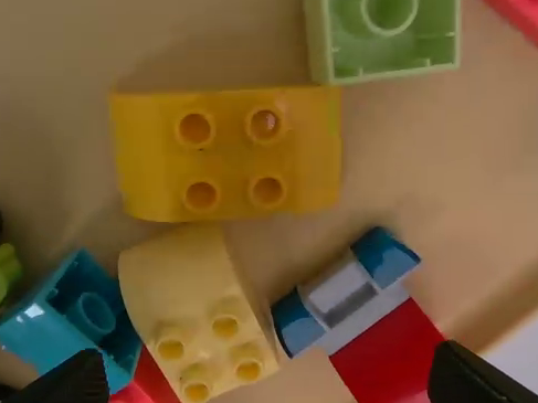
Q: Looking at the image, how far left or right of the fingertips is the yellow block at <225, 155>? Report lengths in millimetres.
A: Around 11 millimetres left.
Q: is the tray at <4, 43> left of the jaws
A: Yes.
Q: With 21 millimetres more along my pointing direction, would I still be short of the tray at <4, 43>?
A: Yes.
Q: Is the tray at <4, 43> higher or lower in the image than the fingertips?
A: The tray at <4, 43> is higher in the image.
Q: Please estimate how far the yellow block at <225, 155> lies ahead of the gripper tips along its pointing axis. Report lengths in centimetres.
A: Estimated 3 centimetres.
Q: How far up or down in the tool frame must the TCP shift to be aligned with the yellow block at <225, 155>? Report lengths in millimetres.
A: Go 38 millimetres up.
